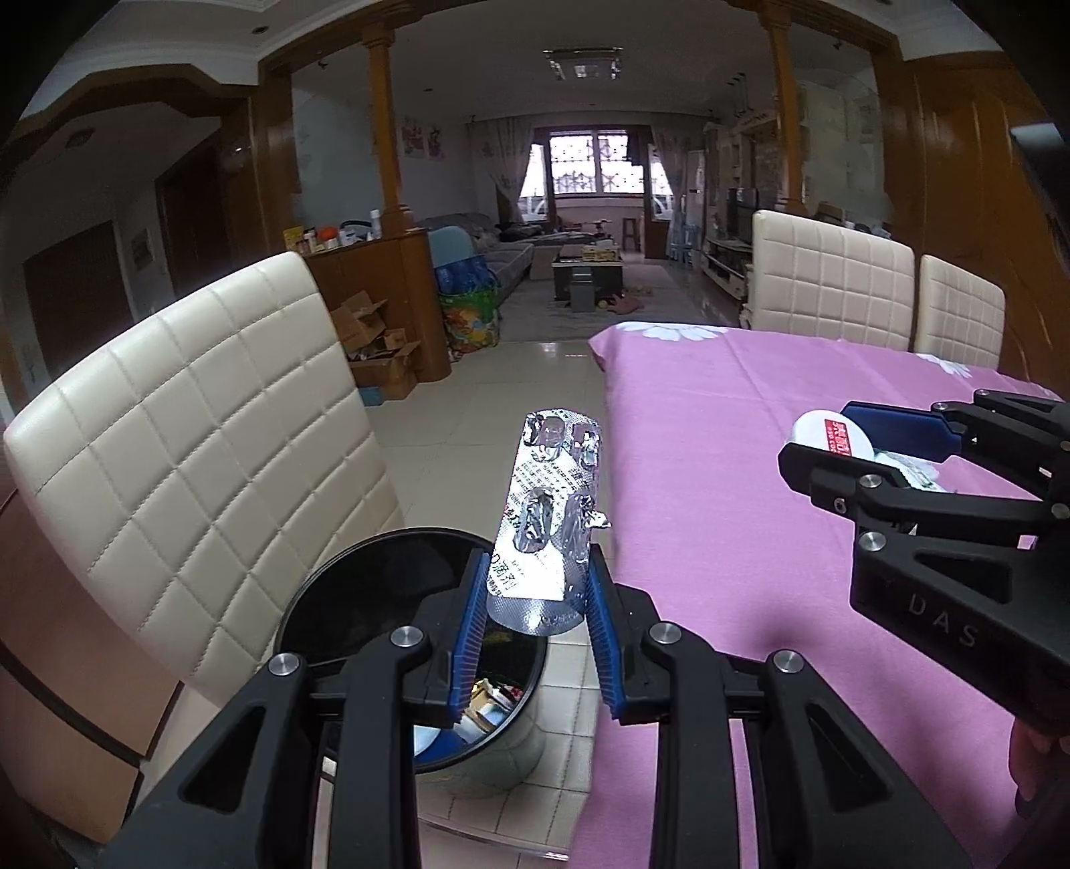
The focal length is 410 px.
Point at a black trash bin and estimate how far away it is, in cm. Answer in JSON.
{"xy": [369, 589], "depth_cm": 35.4}
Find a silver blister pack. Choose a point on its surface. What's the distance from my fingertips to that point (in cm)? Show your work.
Where the fingertips would meet: at (534, 561), depth ≈ 13.1 cm
Silver blister pack: at (536, 580), depth ≈ 9.9 cm
Ahead = object depth - fingertip depth = 9.9 - 13.1 = -3.2 cm
Right of the fingertips ≈ 0.1 cm
Down from the fingertips ≈ -0.3 cm
Straight-line distance = √(ahead² + right² + down²) = √((-3.2)² + 0.1² + (-0.3)²) = 3.2 cm
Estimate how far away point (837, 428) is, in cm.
13.1
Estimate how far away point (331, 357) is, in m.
0.425
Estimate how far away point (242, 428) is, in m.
0.316
